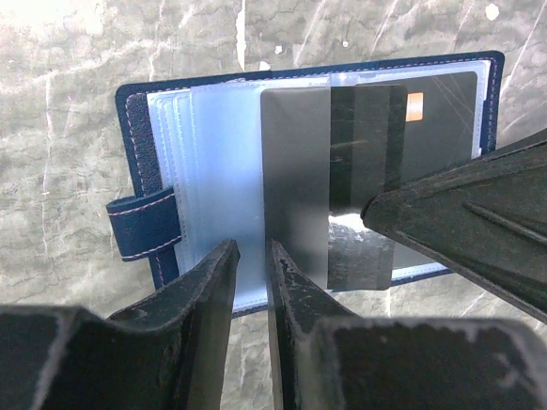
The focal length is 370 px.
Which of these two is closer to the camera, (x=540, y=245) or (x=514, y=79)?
(x=540, y=245)

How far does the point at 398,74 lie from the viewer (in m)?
0.152

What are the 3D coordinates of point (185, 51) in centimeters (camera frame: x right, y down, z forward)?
(-3.1, -5.5, 13.0)

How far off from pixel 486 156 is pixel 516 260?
0.128 ft

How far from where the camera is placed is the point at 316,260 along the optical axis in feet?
0.556

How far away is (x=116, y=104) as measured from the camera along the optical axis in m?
0.127

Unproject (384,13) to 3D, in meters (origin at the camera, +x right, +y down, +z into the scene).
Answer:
(0.046, -0.078, 0.151)

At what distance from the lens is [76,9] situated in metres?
0.116

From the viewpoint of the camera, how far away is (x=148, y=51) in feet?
0.414

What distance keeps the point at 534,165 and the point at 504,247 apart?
29 millimetres

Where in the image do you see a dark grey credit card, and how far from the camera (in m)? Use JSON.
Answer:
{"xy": [293, 184], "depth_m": 0.154}

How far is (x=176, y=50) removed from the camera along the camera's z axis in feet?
0.423

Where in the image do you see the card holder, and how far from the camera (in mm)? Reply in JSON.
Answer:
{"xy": [199, 147], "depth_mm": 139}

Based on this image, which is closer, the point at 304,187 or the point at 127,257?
the point at 127,257

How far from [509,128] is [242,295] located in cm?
16.0

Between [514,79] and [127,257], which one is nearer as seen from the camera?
[127,257]

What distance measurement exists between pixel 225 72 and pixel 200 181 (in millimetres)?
42

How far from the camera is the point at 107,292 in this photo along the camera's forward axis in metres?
0.146

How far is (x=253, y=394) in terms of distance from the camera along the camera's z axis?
0.187 metres
